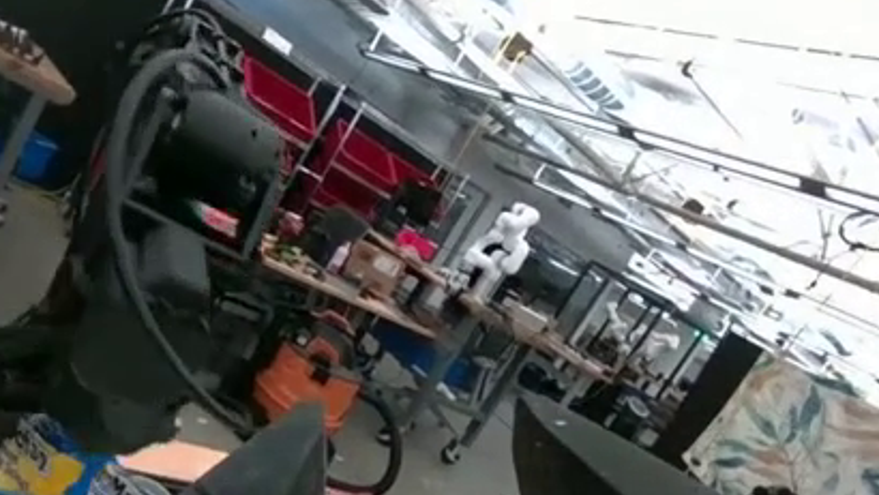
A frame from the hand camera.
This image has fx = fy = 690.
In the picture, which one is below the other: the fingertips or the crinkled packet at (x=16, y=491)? the crinkled packet at (x=16, y=491)
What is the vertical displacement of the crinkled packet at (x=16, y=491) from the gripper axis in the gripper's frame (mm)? 200 down
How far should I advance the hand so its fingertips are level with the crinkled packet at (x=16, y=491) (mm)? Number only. 259
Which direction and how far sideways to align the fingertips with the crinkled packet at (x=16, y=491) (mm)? 216 to the left
